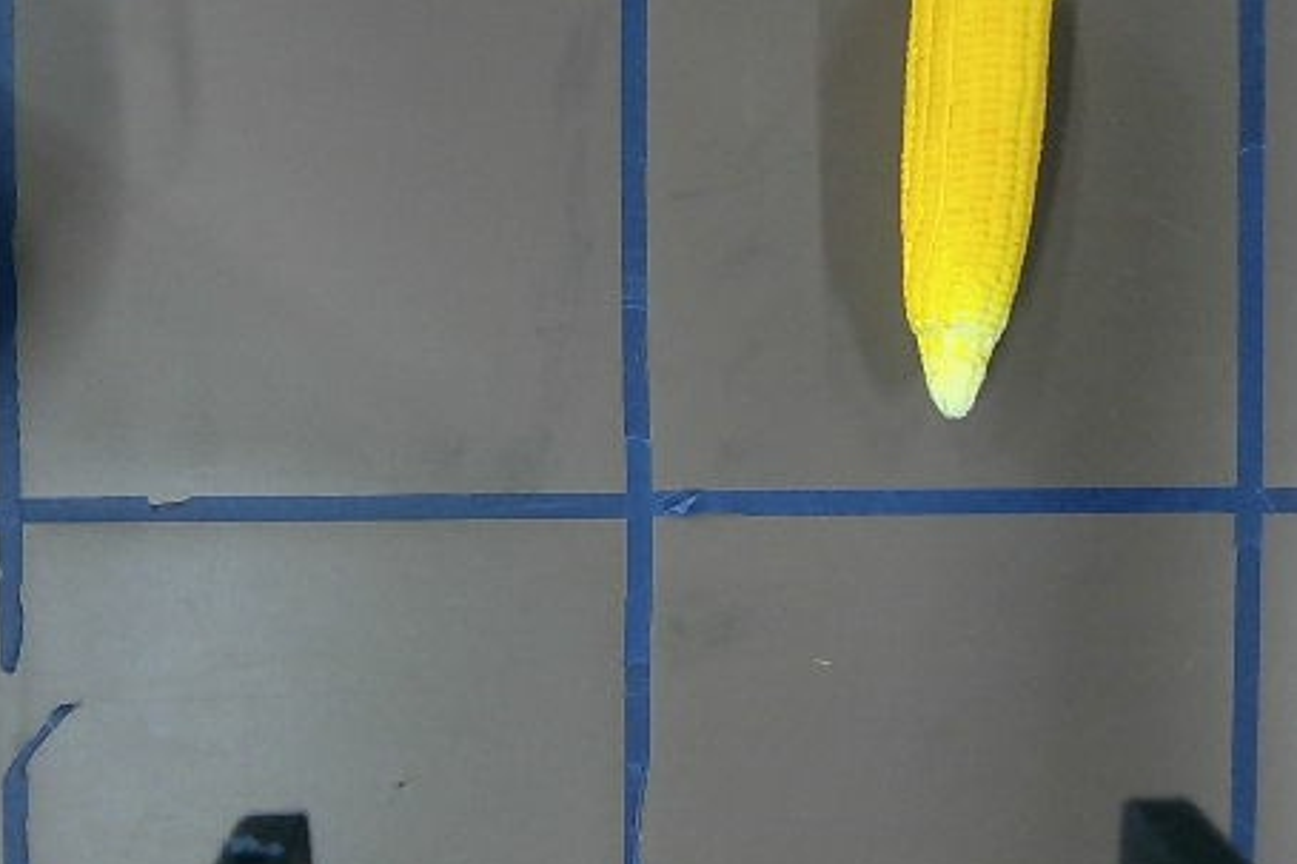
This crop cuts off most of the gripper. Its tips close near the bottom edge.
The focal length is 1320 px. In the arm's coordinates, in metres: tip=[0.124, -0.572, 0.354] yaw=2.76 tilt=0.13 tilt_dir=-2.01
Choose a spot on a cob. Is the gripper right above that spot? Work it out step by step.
Cob: pixel (976, 101)
Spot straight below the gripper: (644, 532)
Offset right in the picture ≈ 0.118 m
Offset up in the picture ≈ 0.154 m
Picture right, in the arm's axes = (cos(yaw), sin(yaw)) = (cos(2.76), sin(2.76)) = (-0.928, 0.372)
Picture up, in the arm's axes = (-sin(yaw), cos(yaw)) = (-0.372, -0.928)
Move = offset right * picture right + offset up * picture up = 0.118 * (-0.928, 0.372) + 0.154 * (-0.372, -0.928) = (-0.167, -0.099) m
New position = tip + move = (0.124, -0.572) + (-0.167, -0.099) = (-0.043, -0.671) m
Length of the move = sqrt((-0.167)^2 + (-0.099)^2) = 0.194 m
Lined up (within 0.02 m)? 0.194 >= 0.02, so no
